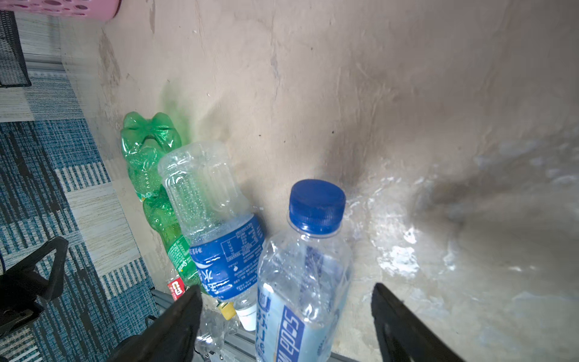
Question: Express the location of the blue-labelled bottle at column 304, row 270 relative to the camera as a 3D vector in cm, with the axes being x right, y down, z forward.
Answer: [1.0, 4.9, 11.5]

